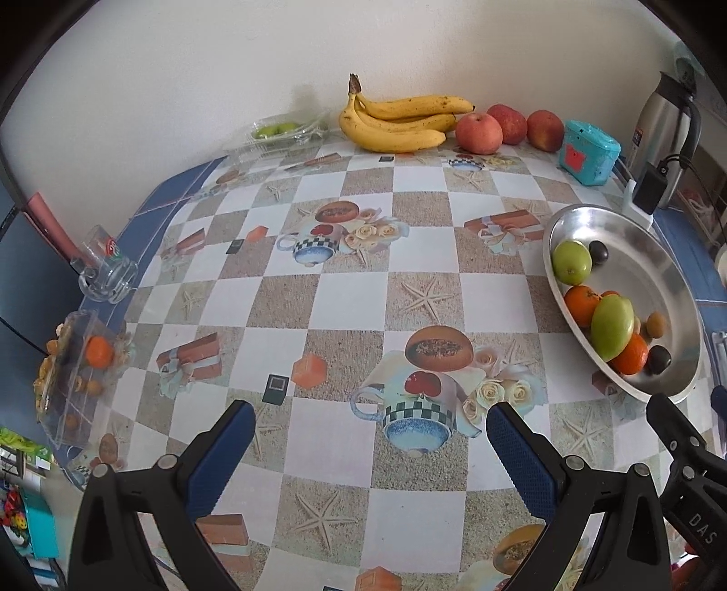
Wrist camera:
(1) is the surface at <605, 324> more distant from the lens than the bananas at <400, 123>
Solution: nope
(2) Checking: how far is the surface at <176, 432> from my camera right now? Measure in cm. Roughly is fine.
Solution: ~20 cm
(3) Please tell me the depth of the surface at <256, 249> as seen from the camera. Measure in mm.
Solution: ~300 mm
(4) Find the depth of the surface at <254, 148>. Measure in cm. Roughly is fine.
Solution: ~39 cm
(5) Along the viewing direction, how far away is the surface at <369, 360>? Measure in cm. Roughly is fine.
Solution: ~21 cm
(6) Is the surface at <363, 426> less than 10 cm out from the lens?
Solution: nope
